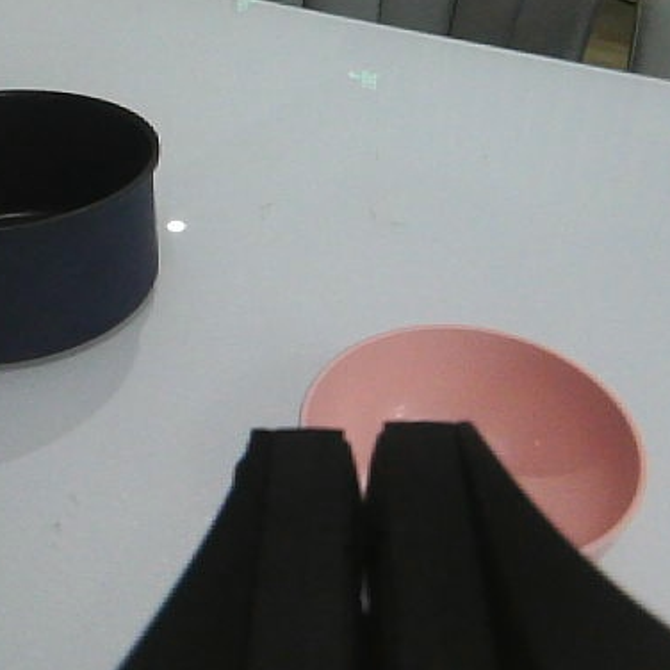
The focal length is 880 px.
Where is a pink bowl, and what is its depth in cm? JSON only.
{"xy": [558, 433], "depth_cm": 39.1}
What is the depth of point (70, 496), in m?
0.38
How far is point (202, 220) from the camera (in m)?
0.59
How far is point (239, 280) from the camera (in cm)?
53.0
